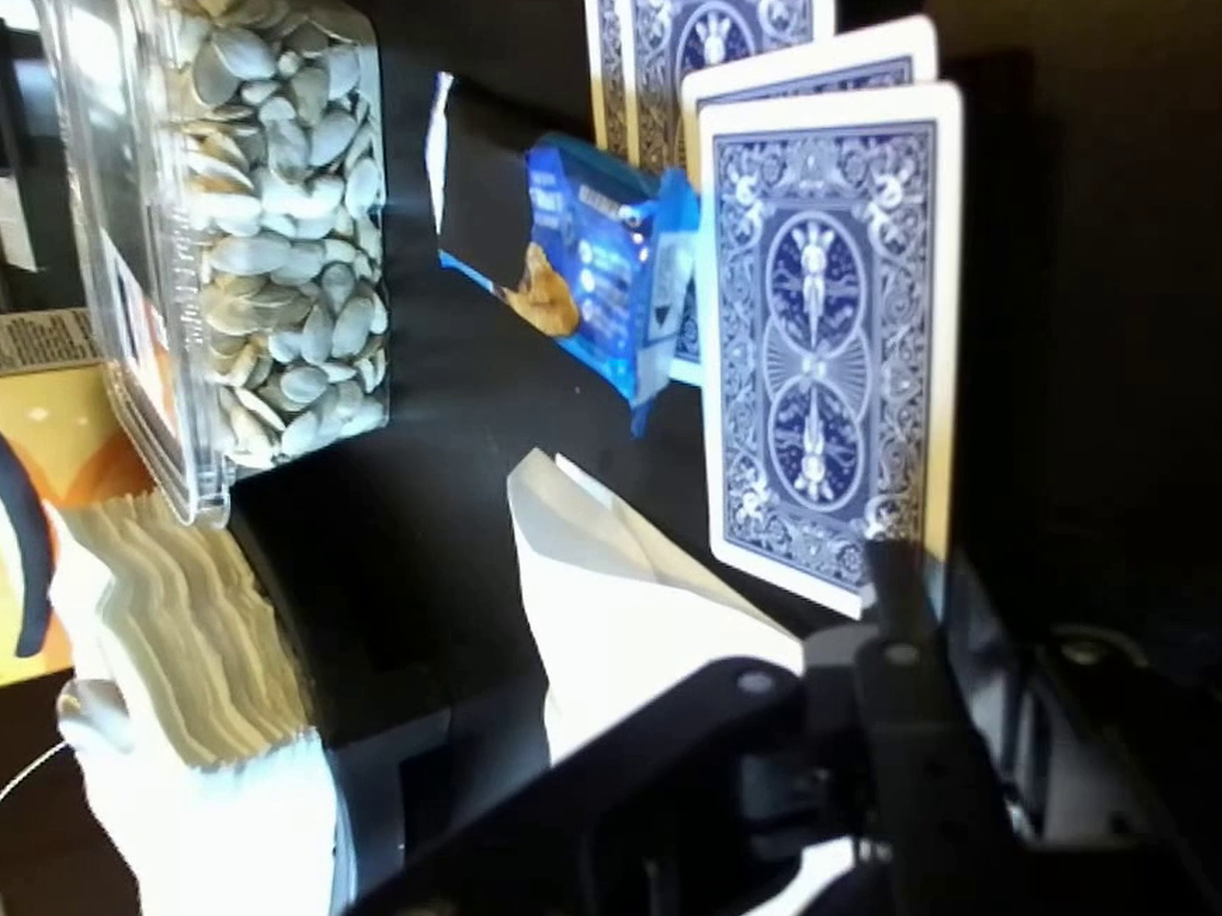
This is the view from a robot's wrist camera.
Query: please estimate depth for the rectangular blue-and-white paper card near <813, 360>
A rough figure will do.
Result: 19cm or so.
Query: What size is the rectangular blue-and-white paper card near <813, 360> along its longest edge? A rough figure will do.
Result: Roughly 9cm at its longest.
